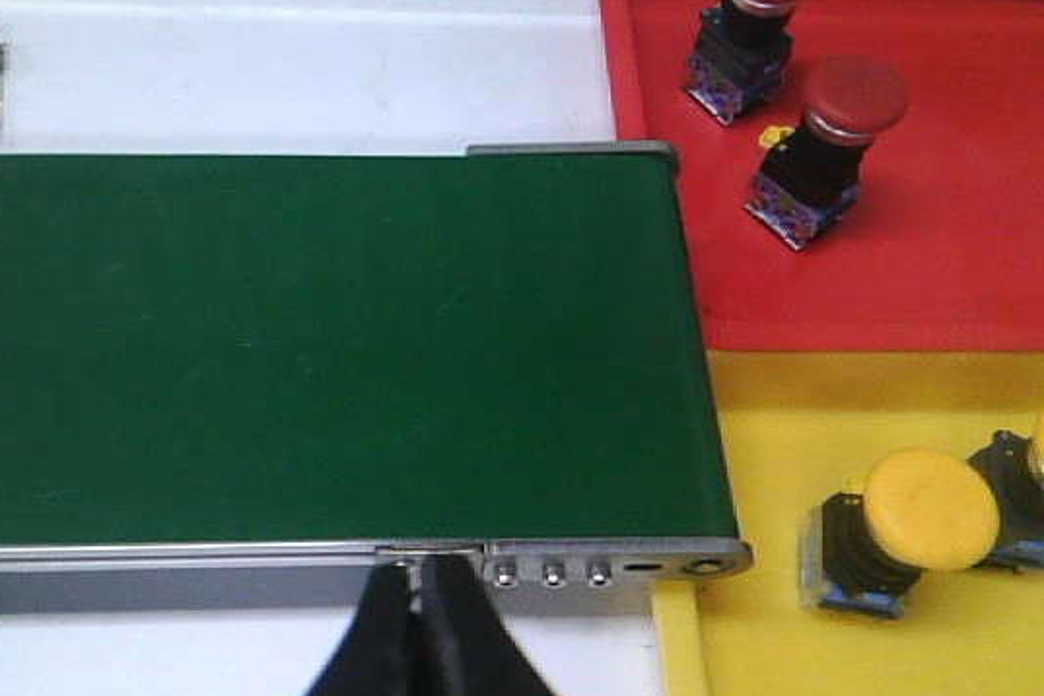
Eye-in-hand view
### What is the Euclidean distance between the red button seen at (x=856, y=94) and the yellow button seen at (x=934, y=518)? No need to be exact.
6 inches

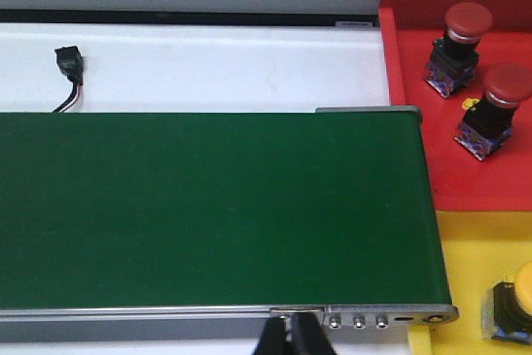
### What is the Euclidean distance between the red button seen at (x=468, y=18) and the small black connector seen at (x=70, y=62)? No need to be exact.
14 inches

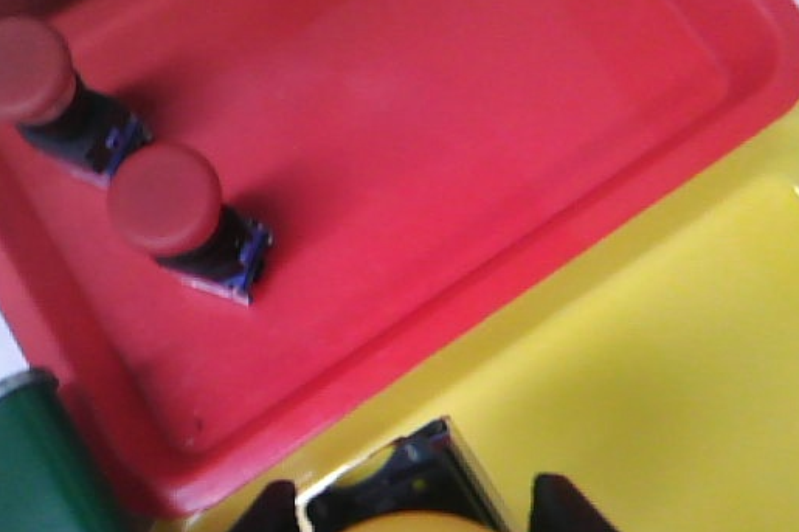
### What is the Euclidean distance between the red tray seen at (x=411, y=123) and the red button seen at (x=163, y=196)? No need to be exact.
5 inches

